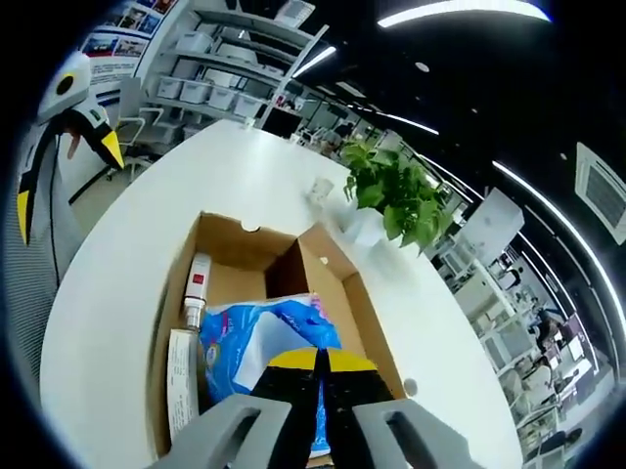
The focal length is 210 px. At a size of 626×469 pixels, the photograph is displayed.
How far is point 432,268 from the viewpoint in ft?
2.985

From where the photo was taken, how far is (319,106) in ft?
17.153

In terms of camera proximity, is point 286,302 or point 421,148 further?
point 421,148

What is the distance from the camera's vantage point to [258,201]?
0.513 m

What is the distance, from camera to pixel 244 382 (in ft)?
0.310

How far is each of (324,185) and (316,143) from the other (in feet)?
15.915

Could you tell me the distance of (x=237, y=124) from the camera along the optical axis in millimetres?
1115

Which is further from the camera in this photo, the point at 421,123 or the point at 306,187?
the point at 421,123

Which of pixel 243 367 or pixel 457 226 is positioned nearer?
pixel 243 367

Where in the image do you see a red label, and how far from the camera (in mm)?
(199,280), 229 mm

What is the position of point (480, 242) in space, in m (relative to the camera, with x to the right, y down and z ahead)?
(3.894, -0.200, 4.022)

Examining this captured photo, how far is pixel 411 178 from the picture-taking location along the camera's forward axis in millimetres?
480

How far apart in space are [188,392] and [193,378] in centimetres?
1.4

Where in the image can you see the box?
(327, 269)

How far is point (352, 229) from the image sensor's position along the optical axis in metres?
0.612

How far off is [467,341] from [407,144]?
21.325ft

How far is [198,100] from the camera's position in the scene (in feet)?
4.441

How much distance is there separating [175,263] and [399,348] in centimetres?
44.1

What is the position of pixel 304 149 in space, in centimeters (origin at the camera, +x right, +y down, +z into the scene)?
(-14.0, -78.4, 144.7)

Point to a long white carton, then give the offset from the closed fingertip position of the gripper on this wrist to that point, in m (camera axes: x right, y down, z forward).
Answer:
[181,381], offset (-0.126, 0.050, -0.015)
